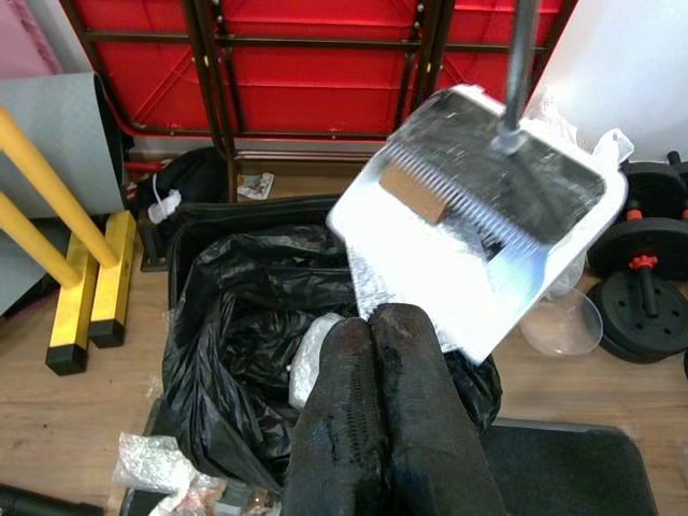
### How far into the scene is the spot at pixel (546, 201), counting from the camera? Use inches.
Approximately 16.6 in.

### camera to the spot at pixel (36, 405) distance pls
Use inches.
33.6 in.

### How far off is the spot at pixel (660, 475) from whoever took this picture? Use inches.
About 33.0 in from the camera.

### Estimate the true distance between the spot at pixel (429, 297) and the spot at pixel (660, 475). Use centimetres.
~71.6 cm

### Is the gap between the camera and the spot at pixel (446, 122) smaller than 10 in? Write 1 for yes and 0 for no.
0

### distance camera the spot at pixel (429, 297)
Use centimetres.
About 49.5 cm from the camera.

